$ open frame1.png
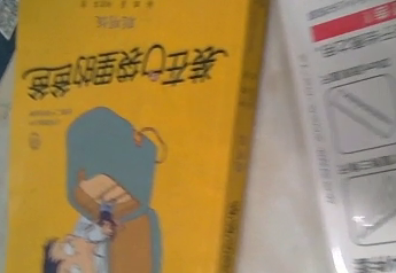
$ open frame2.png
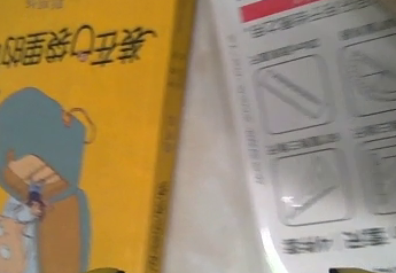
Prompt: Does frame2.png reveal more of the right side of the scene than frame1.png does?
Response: yes

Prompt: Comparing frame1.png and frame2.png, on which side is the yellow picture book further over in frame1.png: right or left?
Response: right

